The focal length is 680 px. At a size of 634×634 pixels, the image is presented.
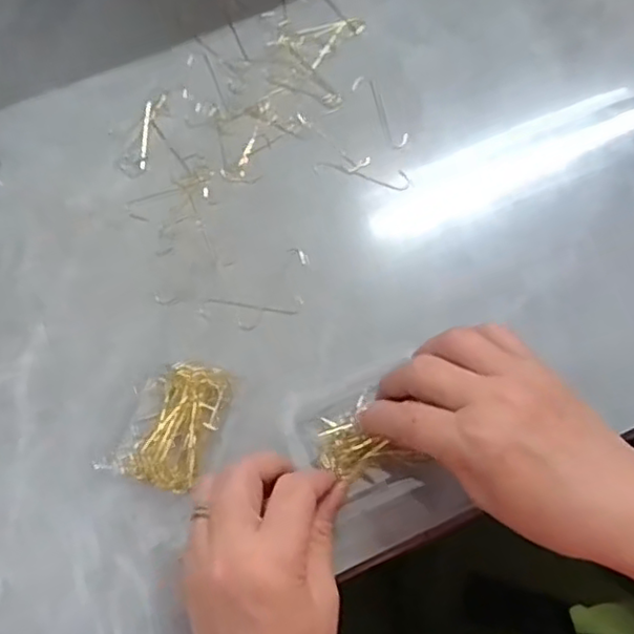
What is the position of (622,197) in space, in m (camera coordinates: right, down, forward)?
(0.200, -0.078, 0.444)

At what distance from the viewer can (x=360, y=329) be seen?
41.6 centimetres

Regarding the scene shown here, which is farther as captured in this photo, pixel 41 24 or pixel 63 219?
pixel 41 24

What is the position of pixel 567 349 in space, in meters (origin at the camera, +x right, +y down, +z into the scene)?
(0.150, 0.019, 0.408)

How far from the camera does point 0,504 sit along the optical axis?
38.0 centimetres

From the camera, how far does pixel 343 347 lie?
410 mm

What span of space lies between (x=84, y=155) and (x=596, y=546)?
0.39 metres

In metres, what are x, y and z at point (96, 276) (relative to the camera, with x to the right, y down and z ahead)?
(-0.139, -0.025, 0.426)

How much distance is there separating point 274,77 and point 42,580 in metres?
0.36

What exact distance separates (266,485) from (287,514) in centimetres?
2.0

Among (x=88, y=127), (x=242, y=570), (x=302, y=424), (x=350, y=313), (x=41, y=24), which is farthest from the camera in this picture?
(x=41, y=24)

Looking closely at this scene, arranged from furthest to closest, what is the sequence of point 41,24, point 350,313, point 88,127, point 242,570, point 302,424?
point 41,24, point 88,127, point 350,313, point 302,424, point 242,570

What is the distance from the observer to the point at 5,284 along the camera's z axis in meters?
0.43

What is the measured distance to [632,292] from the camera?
422mm

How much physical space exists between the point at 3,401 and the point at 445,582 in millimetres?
351

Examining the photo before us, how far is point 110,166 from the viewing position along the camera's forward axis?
45.9 cm

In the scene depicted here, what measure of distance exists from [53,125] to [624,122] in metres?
0.39

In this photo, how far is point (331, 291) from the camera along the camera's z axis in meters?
0.43

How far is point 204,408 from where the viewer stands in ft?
1.24

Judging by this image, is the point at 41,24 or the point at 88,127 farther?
the point at 41,24

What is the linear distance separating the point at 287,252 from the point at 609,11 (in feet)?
1.05

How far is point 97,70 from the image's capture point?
1.627 ft

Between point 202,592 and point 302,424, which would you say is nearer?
point 202,592
